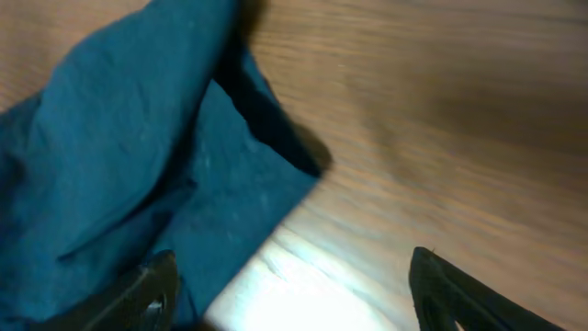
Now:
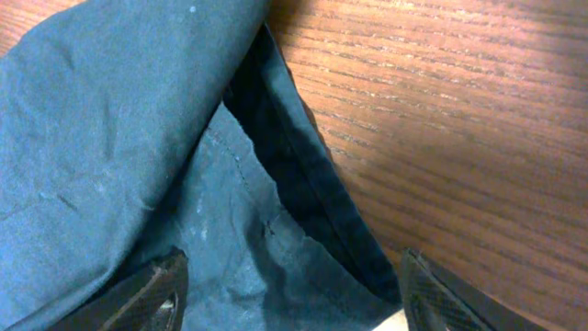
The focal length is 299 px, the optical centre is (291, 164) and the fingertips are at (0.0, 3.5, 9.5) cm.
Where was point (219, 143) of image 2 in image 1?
[212, 104]
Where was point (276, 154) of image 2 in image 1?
[248, 109]
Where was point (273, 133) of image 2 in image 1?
[246, 98]
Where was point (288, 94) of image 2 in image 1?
[253, 71]
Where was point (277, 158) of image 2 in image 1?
[247, 113]
